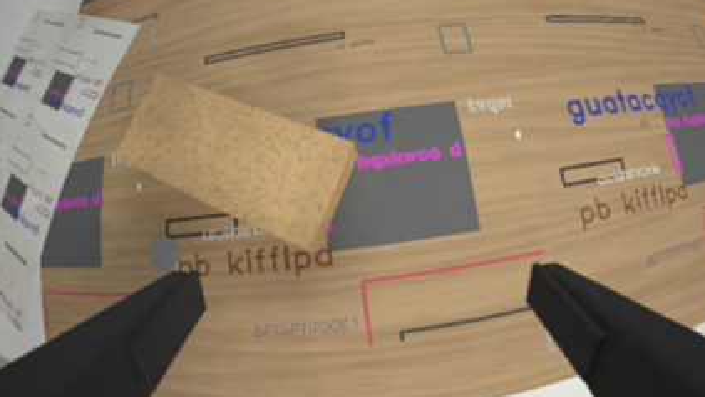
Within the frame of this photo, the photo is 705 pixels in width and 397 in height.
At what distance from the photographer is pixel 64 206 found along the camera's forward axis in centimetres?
24.9

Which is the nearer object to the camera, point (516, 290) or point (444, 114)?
point (516, 290)

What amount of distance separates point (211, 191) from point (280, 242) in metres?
0.052

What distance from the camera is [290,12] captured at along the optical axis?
26.0 cm

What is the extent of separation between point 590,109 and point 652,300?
14.3 centimetres

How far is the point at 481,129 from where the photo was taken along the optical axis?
23.0 centimetres

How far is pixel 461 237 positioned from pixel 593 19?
0.696 feet

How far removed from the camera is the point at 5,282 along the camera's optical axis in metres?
0.243

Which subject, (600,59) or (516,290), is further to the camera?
(600,59)

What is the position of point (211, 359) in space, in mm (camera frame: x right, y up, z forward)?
(-91, -104, 219)

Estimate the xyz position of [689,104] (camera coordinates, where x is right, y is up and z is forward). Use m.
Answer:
(0.278, 0.071, 0.218)

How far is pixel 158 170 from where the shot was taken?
21.5cm

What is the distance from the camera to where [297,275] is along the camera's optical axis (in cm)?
22.4

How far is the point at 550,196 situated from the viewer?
218mm

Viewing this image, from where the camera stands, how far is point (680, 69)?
0.224 meters

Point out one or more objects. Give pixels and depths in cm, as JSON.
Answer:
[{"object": "box", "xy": [240, 159], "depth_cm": 21.1}, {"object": "coin", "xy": [164, 255], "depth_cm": 23.2}]

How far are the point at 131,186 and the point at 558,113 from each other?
30.7cm
